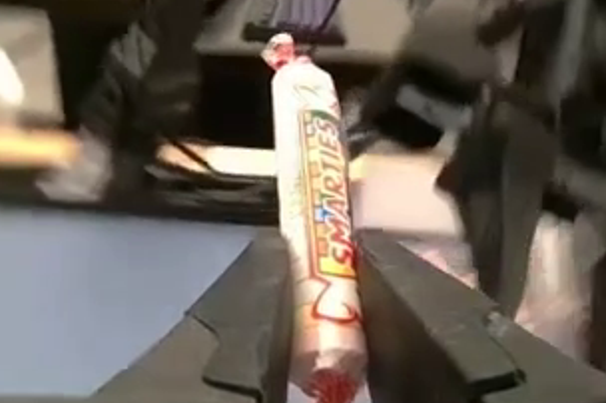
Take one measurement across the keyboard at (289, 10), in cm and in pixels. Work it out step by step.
Physical size ≈ 14.1 cm
Opposite edges: (248, 10), (327, 10)
Size in pixels = 327 − 248 = 79 px
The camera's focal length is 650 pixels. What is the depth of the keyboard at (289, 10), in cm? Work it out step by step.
Distance = focal length × physical size ÷ size in pixels = 650 × 14.1 ÷ 79 = 116.0 cm
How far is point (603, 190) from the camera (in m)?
0.258
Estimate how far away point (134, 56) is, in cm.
54.7
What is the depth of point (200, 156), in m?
0.705
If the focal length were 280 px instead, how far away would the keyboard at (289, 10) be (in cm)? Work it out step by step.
Distance = focal length × physical size ÷ size in pixels = 280 × 14.1 ÷ 79 = 50.0 cm
